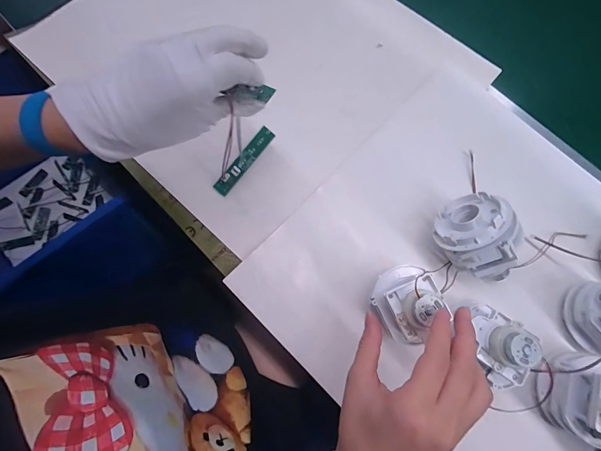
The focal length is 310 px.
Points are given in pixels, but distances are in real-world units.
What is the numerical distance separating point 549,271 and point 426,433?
0.241 meters

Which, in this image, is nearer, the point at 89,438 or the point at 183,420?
the point at 89,438

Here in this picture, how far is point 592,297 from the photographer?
0.286m

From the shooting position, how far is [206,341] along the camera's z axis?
1.323 feet

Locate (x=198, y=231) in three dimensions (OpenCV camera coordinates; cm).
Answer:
(-11.0, 0.5, 34.5)

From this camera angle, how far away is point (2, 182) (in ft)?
2.777

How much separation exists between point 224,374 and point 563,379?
348 millimetres

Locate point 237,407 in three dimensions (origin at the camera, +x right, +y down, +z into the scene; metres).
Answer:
(-0.071, 0.205, 0.372)

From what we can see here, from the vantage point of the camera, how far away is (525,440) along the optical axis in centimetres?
30.9

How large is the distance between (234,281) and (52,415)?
6.20 inches

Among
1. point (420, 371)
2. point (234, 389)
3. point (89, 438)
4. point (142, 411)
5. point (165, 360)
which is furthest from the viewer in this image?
point (234, 389)

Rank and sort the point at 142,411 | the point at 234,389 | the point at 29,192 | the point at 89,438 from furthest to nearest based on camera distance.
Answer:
1. the point at 29,192
2. the point at 234,389
3. the point at 142,411
4. the point at 89,438

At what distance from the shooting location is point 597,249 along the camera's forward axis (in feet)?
1.068

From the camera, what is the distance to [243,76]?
8.82 inches

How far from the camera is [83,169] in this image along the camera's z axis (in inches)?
33.90

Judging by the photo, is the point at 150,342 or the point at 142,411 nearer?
the point at 142,411

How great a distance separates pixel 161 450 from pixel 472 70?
1.611ft

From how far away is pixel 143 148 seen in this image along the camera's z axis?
23.6 centimetres

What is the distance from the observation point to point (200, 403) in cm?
34.6

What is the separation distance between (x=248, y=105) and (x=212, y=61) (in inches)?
2.18

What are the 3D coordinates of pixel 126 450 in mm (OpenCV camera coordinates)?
(-120, 155, 232)

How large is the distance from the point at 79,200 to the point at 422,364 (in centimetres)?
93.4

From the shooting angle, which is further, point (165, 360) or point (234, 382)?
point (234, 382)
